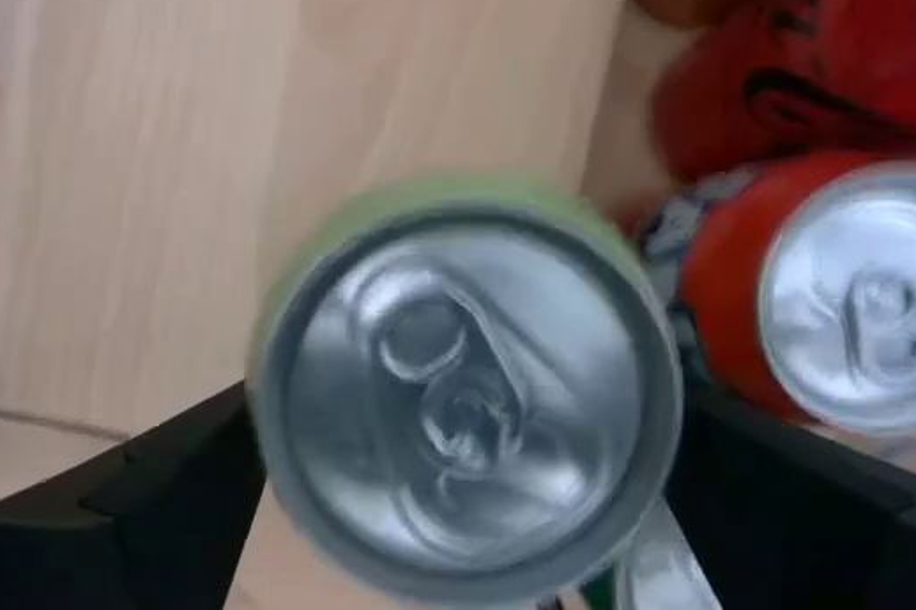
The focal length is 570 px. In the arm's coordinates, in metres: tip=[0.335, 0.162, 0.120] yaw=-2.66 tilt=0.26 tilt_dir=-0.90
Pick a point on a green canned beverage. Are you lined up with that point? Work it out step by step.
Green canned beverage: pixel (467, 381)
Where the gripper would land: (466, 391)
Error right in the picture: about -0.001 m
Error up in the picture: about 0.009 m
Picture right, in the arm's axes = (cos(yaw), sin(yaw)) = (cos(-2.66), sin(-2.66)) = (-0.886, -0.463)
Picture up, in the arm's axes = (-sin(yaw), cos(yaw)) = (0.463, -0.886)
Move = error right * picture right + error up * picture up = -0.001 * (-0.886, -0.463) + 0.009 * (0.463, -0.886) = (0.005, -0.008) m
Target = tip + move = (0.335, 0.162) + (0.005, -0.008) = (0.340, 0.154) m
Distance to move = sqrt(0.005^2 + (-0.008)^2) = 0.009 m
Lined up (within 0.02 m)? 0.009 < 0.02, so yes
